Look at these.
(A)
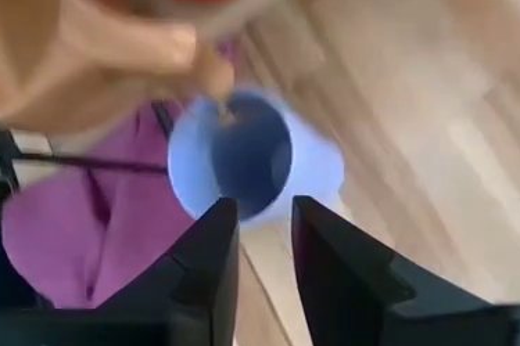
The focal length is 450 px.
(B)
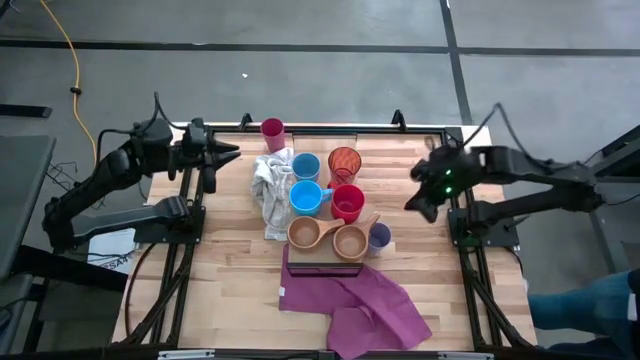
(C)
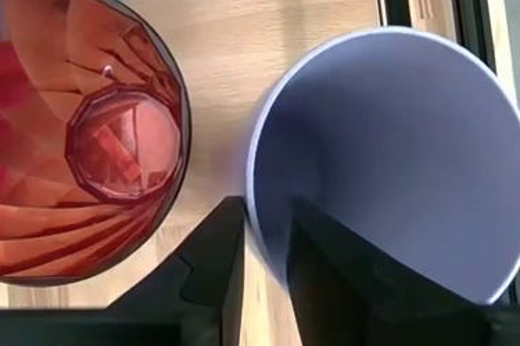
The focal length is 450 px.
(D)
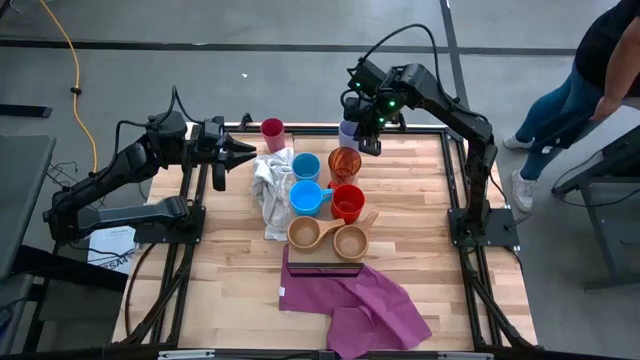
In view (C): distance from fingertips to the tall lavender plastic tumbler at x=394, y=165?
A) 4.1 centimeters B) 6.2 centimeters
B
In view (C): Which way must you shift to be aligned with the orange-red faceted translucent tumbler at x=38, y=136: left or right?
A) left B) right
A
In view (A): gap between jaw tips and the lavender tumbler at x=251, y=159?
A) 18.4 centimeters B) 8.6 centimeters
A
